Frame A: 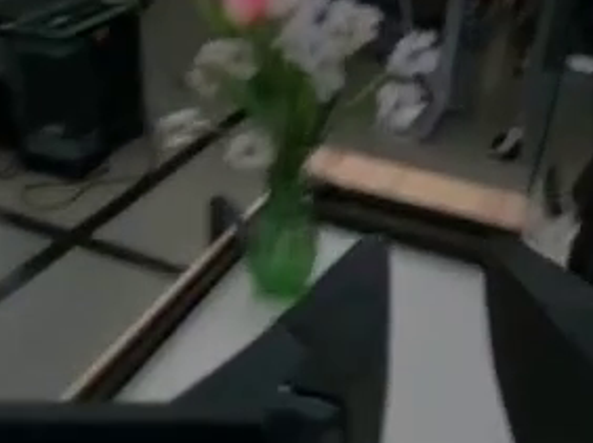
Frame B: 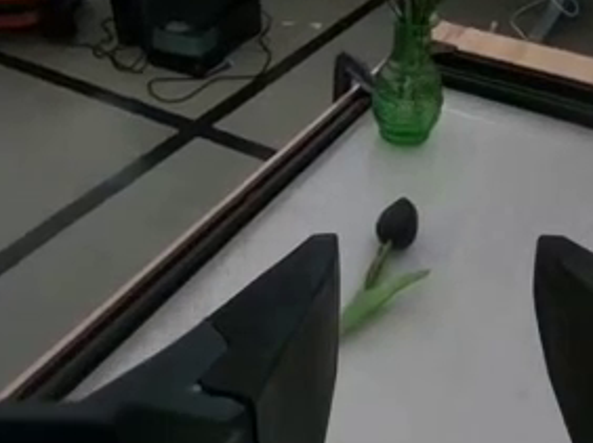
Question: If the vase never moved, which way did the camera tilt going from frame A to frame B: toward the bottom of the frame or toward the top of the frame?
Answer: toward the bottom of the frame

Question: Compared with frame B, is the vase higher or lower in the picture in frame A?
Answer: lower

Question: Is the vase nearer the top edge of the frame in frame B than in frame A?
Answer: yes

